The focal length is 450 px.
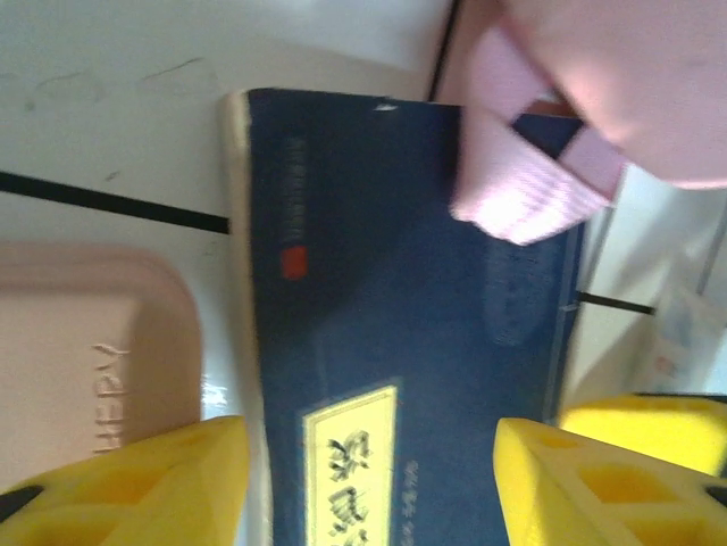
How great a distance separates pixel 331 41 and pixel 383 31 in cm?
1.6

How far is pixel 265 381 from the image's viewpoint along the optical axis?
0.11m

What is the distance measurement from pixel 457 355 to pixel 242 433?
0.08 metres

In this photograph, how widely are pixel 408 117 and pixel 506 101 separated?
1.14 inches

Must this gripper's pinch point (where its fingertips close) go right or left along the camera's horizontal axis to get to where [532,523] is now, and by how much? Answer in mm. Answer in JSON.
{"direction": "right", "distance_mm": 27}

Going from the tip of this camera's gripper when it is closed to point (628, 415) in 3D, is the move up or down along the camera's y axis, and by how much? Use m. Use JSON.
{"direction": "down", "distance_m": 0.024}

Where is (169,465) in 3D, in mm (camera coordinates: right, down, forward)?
(-30, 30, 71)

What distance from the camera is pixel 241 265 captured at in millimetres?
107

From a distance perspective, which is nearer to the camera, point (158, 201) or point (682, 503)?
point (682, 503)

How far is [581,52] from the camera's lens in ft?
0.33

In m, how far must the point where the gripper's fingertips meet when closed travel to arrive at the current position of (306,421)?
0.03

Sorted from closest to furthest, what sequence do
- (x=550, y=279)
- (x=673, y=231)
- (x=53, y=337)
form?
(x=53, y=337), (x=550, y=279), (x=673, y=231)

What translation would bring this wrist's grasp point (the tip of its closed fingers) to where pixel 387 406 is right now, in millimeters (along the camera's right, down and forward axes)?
(6, 5, 39)

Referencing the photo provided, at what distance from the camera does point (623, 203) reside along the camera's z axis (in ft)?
0.61

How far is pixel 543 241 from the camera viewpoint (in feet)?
0.50

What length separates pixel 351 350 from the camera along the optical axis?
0.397ft

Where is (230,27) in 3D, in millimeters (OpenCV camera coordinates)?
(-29, -55, 99)

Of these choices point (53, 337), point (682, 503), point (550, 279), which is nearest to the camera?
point (682, 503)

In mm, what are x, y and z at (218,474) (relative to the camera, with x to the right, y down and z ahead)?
(-25, 35, 78)

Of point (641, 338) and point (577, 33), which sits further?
point (641, 338)

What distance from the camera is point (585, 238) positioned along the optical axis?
17.0 centimetres

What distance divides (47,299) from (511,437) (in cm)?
9.0

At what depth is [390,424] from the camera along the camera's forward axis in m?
0.14

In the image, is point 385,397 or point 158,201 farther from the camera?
point 385,397

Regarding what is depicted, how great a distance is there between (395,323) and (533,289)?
0.190 feet

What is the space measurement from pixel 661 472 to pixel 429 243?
75mm

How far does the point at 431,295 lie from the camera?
131 millimetres
